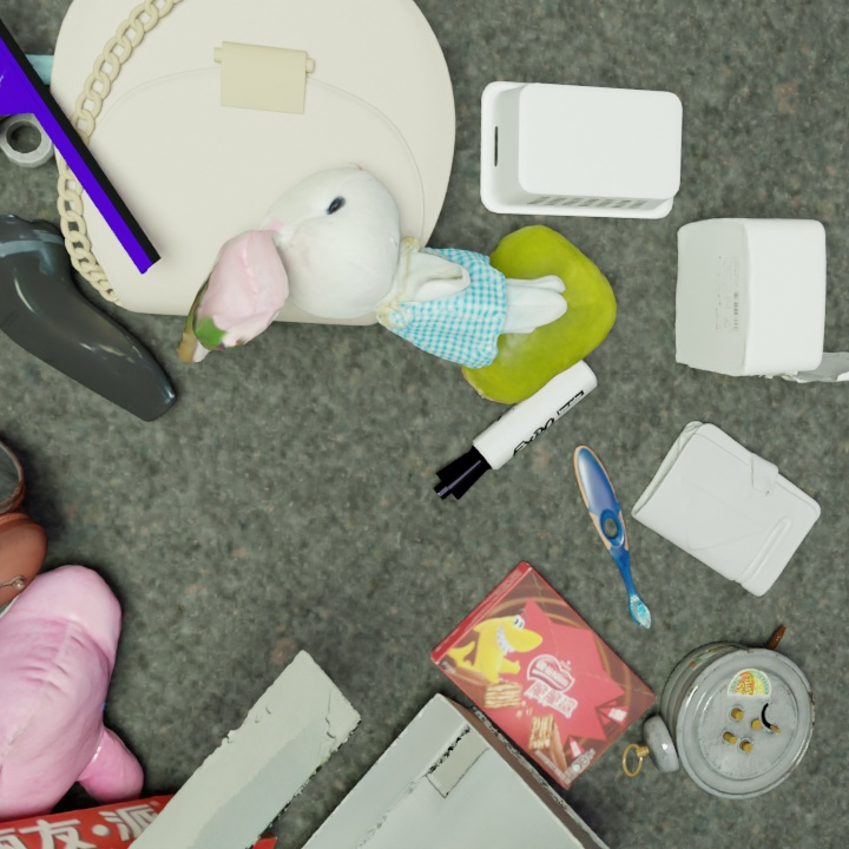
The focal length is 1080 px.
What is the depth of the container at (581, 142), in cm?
67.3
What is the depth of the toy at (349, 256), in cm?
55.7
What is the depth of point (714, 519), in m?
0.720
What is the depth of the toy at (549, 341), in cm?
67.6
